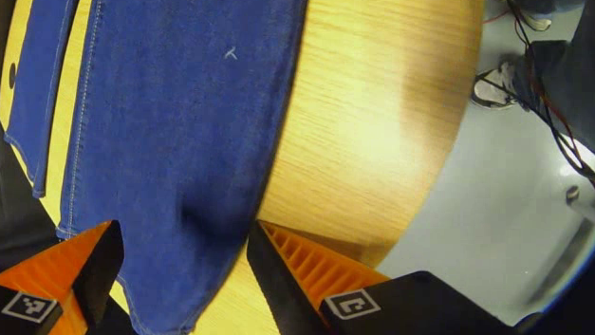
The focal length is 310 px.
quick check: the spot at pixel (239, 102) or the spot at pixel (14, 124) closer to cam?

spot at pixel (239, 102)

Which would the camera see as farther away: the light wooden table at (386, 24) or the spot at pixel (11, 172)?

spot at pixel (11, 172)

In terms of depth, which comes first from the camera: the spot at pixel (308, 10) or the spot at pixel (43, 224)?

spot at pixel (308, 10)

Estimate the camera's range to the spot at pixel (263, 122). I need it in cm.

14.4

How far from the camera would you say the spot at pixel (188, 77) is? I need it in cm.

15.8

